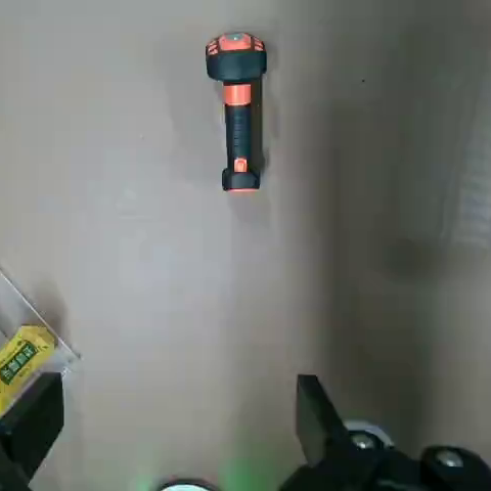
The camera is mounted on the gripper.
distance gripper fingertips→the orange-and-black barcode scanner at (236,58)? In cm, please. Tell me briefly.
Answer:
The orange-and-black barcode scanner at (236,58) sits 39.6cm from the gripper's fingertips.
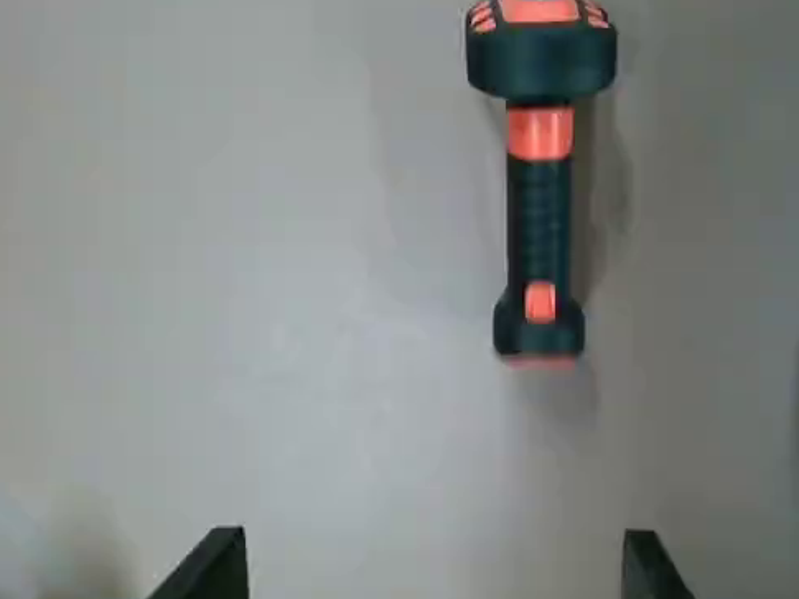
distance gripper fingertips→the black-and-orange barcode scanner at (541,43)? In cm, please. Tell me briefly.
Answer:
The black-and-orange barcode scanner at (541,43) sits 20.8cm from the gripper's fingertips.
